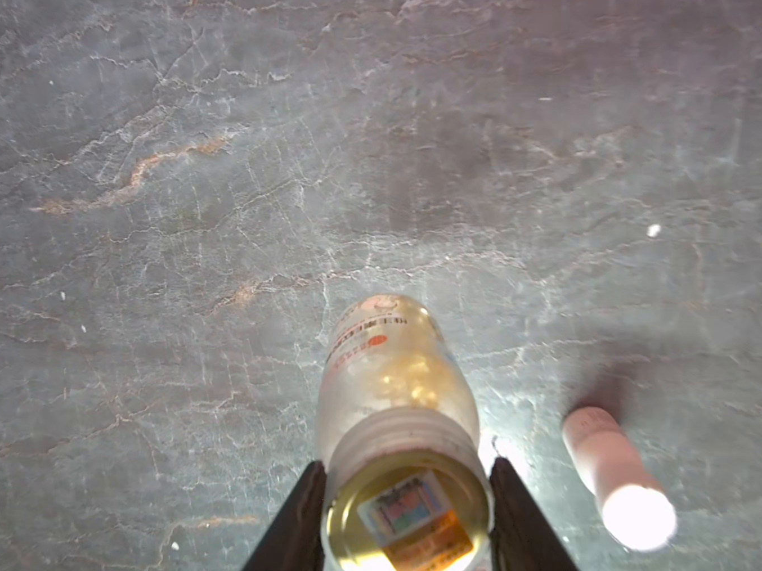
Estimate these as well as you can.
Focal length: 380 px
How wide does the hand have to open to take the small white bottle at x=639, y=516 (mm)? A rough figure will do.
29 millimeters
